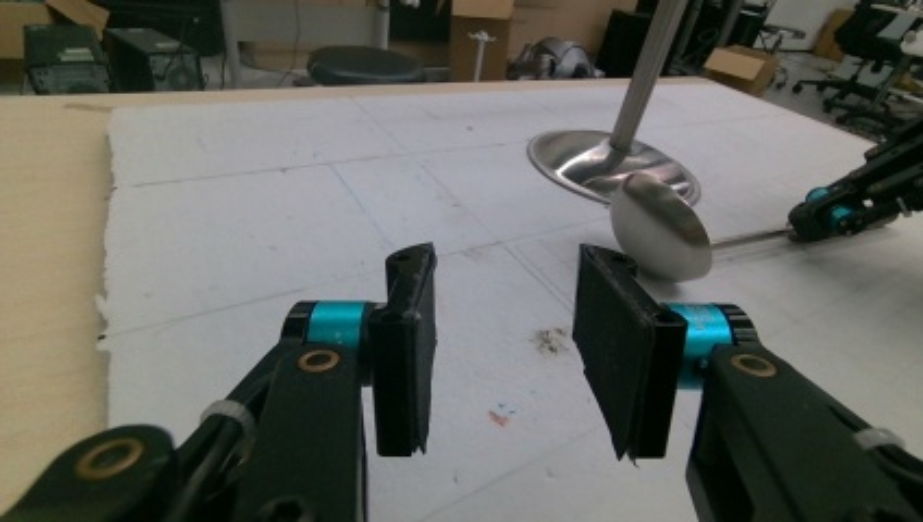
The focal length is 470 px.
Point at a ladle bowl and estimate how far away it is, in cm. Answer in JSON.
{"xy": [660, 229], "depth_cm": 25.5}
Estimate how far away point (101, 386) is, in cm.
19.3
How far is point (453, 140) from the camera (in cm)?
40.9
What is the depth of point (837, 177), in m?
0.476
